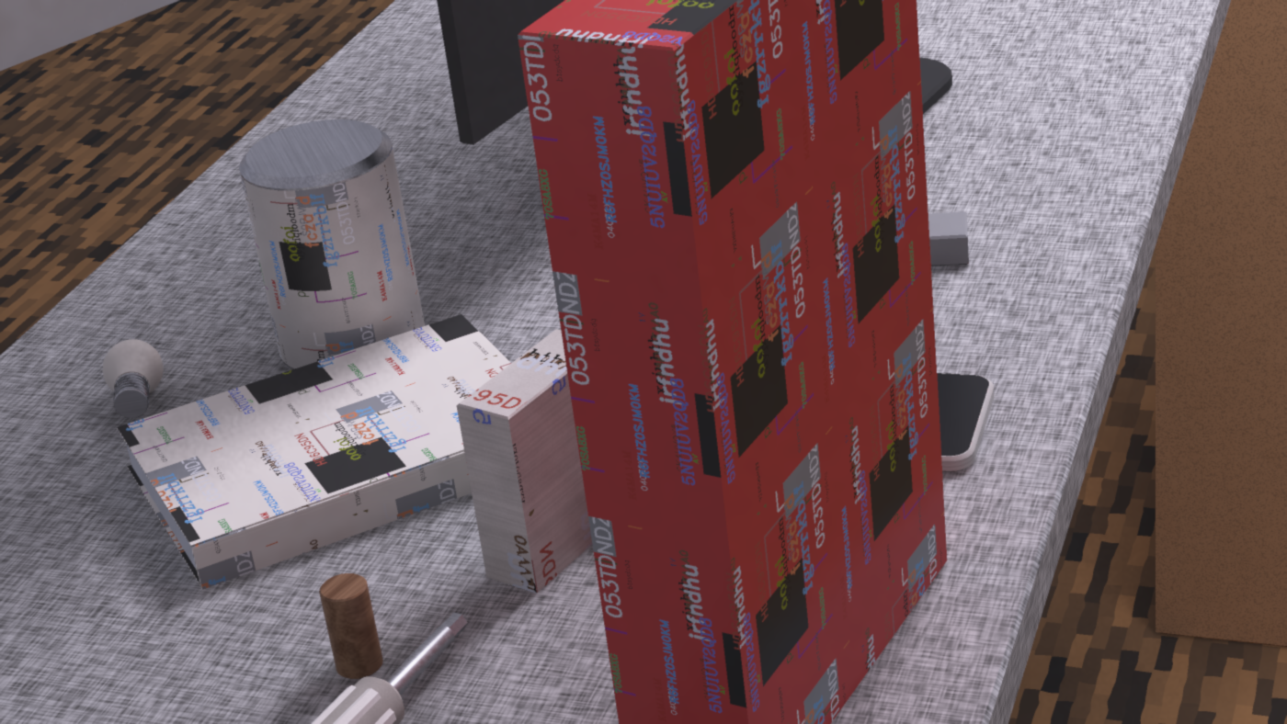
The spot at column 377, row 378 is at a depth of 107 cm.
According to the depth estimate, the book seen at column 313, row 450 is 102 cm from the camera.
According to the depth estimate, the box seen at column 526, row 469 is 91 cm from the camera.
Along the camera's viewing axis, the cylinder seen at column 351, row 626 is 89 cm out.
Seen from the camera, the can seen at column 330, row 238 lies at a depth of 108 cm.
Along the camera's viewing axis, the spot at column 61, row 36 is 425 cm out.
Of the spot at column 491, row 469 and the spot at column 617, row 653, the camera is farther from the spot at column 491, row 469.
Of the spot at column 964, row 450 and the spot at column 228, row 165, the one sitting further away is the spot at column 228, row 165.
